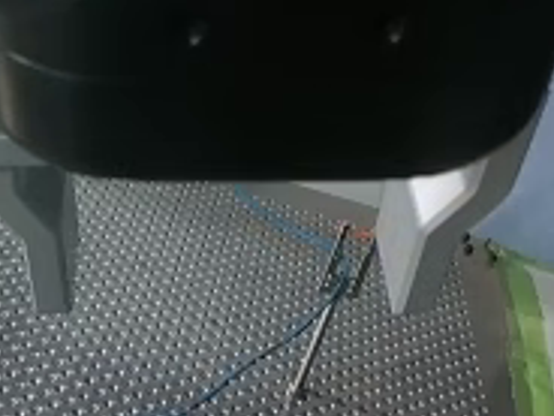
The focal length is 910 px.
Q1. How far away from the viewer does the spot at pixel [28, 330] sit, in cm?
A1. 74.6 centimetres.

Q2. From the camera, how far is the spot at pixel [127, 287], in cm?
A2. 84.2 centimetres.

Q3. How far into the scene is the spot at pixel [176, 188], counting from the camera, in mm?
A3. 1037 millimetres.

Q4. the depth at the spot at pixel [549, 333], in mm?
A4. 1004 millimetres.

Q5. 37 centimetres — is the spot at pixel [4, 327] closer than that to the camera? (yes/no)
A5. No.

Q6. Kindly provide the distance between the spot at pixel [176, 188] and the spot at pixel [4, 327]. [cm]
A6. 34.1 centimetres.

